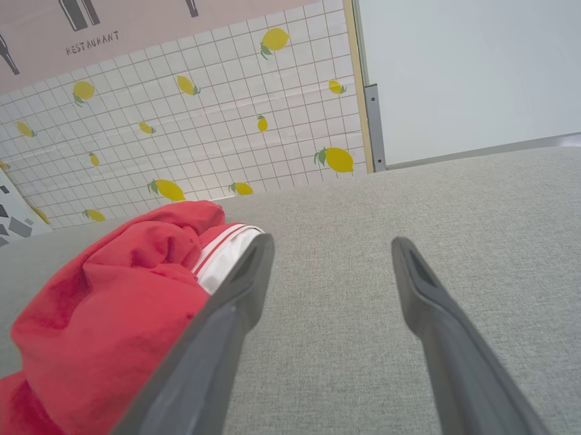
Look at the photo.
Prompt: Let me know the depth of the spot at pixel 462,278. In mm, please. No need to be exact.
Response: About 215 millimeters

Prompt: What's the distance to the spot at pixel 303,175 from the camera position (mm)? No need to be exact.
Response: About 982 millimeters

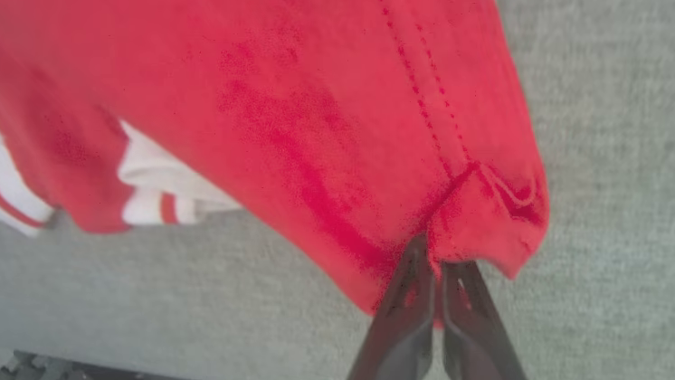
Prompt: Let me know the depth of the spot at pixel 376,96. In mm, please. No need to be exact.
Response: About 96 millimeters

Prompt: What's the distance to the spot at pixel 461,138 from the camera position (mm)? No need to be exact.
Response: About 92 millimeters

